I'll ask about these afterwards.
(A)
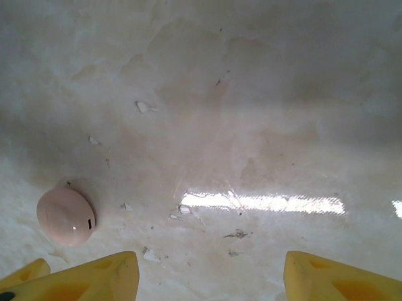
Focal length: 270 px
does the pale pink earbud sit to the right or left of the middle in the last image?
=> left
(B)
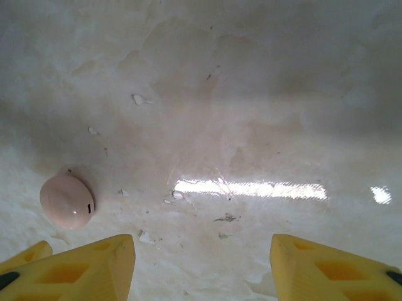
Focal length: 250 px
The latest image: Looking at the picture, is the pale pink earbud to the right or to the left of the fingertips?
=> left
